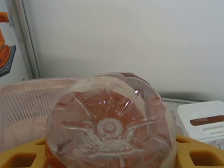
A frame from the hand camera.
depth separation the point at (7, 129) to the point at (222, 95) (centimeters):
39.7
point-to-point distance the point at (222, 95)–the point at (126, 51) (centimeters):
45.0
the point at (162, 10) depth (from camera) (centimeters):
48.5
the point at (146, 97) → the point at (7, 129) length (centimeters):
34.9
